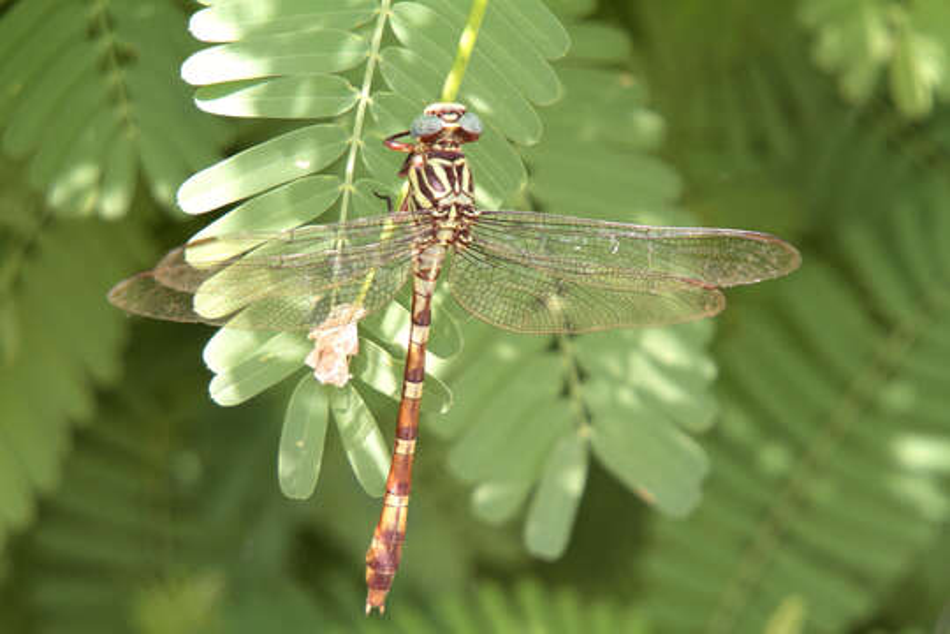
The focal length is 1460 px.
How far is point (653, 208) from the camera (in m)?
0.169
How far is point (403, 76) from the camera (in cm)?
14.1
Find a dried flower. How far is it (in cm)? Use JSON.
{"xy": [335, 346], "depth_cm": 13.3}
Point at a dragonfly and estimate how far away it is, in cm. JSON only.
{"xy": [479, 282], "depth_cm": 15.3}
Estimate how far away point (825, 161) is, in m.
0.215
